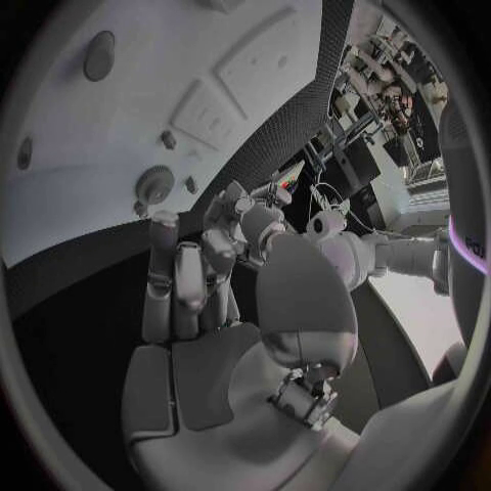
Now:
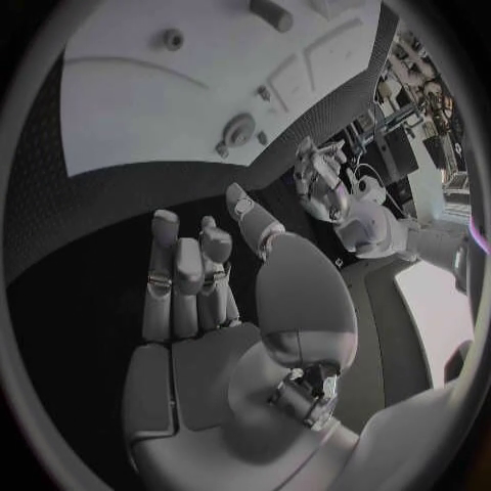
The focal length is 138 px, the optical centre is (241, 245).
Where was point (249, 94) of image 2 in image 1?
[151, 146]
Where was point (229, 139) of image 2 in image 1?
[144, 199]
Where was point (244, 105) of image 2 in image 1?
[151, 159]
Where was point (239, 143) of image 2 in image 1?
[156, 201]
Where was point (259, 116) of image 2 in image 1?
[176, 163]
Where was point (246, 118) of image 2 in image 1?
[157, 171]
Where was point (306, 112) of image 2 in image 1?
[245, 143]
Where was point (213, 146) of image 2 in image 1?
[131, 207]
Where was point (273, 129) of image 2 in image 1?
[205, 171]
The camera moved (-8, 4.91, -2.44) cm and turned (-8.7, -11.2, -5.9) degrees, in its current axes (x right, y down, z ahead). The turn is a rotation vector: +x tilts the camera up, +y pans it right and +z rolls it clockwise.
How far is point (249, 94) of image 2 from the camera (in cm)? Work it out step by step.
In image 1: (151, 146)
Lens distortion: too large to triangulate
Estimated depth ≈ 15.0 cm
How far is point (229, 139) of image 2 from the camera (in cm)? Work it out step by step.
In image 1: (144, 199)
Lens distortion: too large to triangulate
Estimated depth ≈ 20.6 cm
